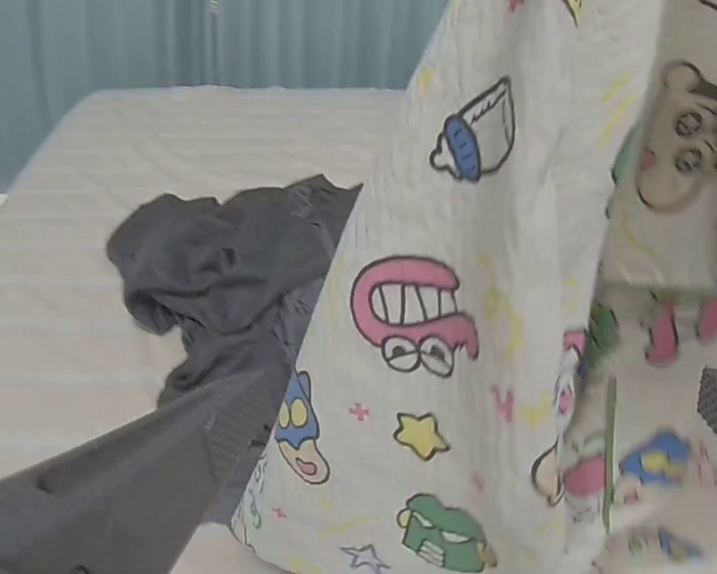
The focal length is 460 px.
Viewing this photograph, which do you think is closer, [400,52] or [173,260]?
[173,260]

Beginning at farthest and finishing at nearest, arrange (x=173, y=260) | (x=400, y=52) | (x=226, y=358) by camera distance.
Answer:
1. (x=400, y=52)
2. (x=173, y=260)
3. (x=226, y=358)

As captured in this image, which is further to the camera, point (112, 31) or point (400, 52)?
point (400, 52)

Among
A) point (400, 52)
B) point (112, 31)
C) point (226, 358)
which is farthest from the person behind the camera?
point (400, 52)

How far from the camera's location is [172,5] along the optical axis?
1.140m

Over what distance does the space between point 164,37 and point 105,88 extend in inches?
9.17

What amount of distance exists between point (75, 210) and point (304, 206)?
375 mm

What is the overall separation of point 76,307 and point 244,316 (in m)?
0.252

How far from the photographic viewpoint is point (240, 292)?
46.3cm

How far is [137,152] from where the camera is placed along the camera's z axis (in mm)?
864

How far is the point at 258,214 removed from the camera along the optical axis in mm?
542

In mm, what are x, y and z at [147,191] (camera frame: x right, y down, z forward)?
(-354, -139, 754)

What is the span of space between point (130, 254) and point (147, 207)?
4.32 inches

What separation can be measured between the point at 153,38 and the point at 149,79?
0.384 ft

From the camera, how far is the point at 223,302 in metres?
0.467

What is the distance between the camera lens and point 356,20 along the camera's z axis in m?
1.315

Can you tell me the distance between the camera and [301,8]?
1.248 meters

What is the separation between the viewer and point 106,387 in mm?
467

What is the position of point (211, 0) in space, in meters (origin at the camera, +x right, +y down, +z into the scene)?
(-0.462, -0.772, 1.160)

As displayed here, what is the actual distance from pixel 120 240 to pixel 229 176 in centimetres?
25.2

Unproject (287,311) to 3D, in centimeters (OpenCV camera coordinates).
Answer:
(-7.0, 2.5, 47.6)

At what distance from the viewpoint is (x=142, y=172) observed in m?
0.803
